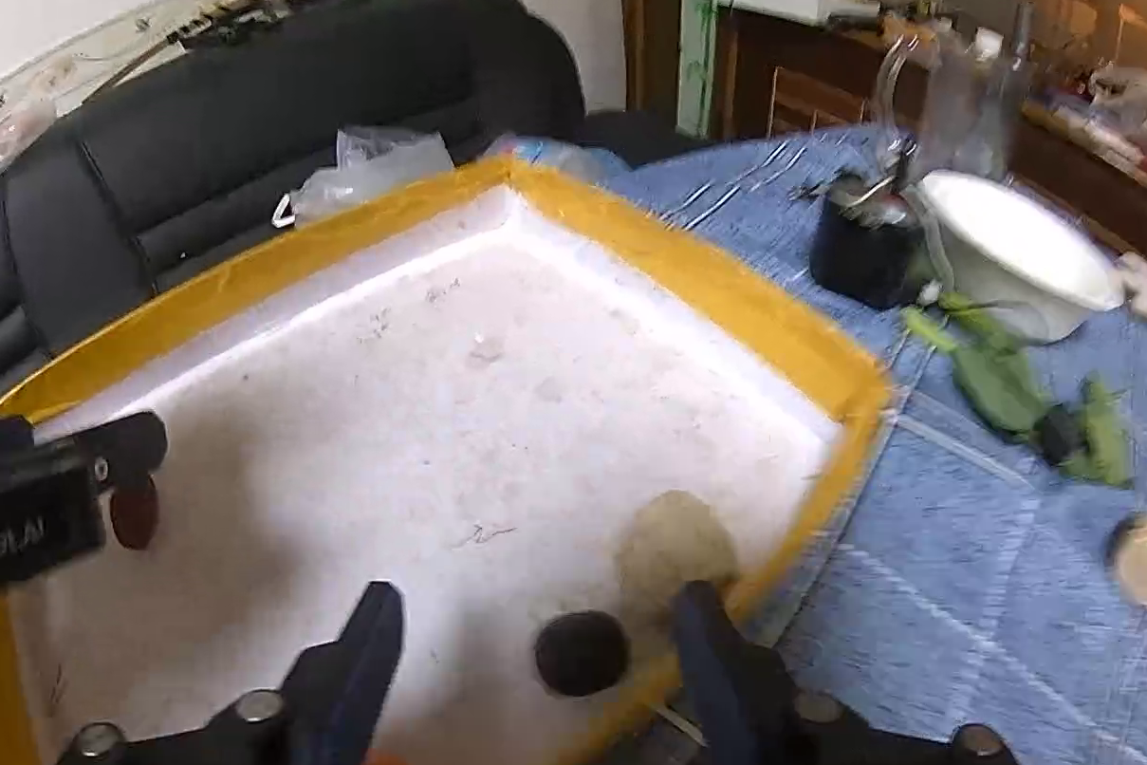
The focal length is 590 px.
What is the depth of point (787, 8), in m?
0.672
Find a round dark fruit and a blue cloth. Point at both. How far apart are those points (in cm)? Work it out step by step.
Round dark fruit: at (583, 653), depth ≈ 14.8 cm
Blue cloth: at (1018, 629), depth ≈ 14.9 cm
Gap in the image plane ≈ 16.2 cm
Depth gap = 14.9 - 14.8 = 0.1 cm
Total distance = √(gap in the image plane² + depth gap²) = √(16.2² + 0.1²) = 16.2 cm
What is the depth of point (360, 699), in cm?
8.4
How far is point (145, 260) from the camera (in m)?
0.683
